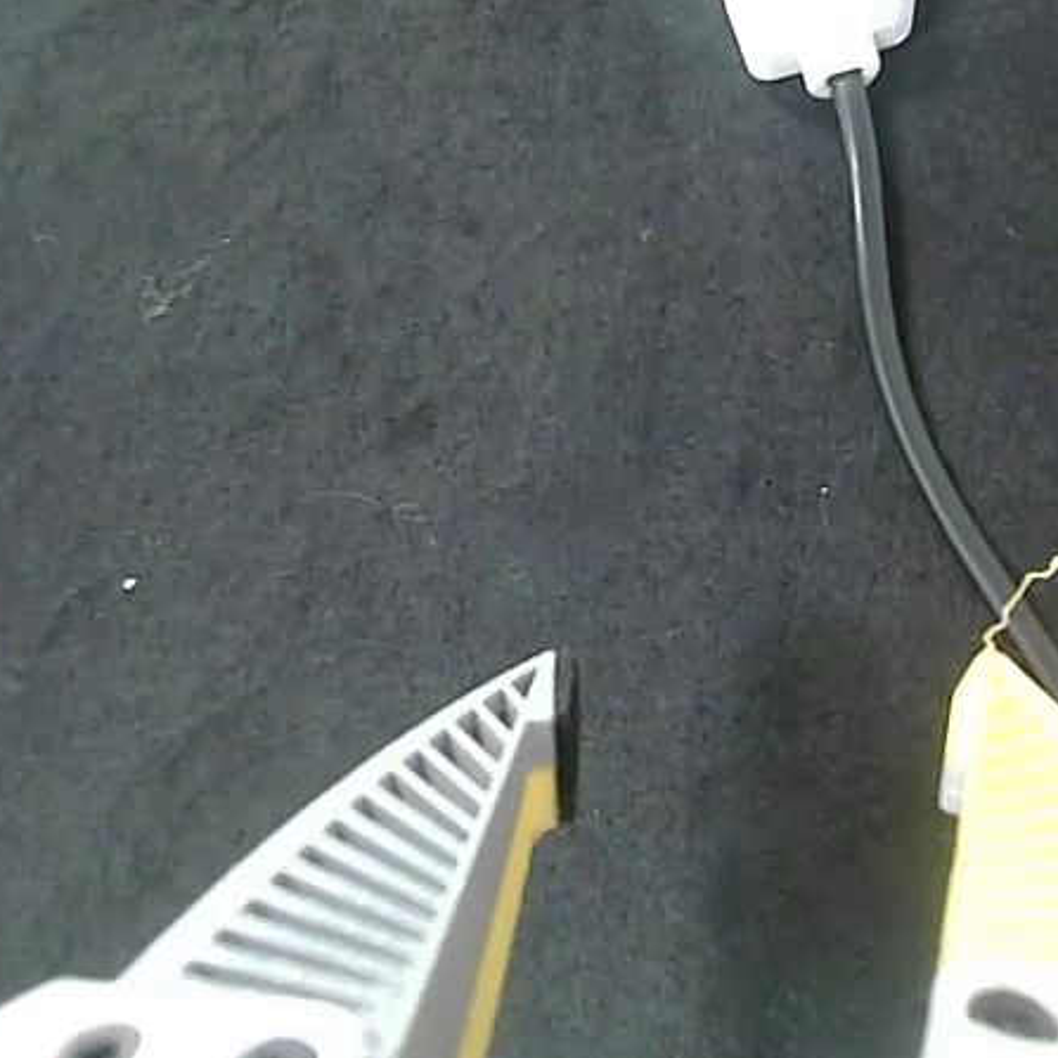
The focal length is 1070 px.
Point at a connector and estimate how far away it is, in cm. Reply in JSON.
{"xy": [817, 8], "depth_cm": 17.3}
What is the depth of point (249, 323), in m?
0.20
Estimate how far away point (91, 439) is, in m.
0.20
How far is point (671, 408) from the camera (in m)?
0.17
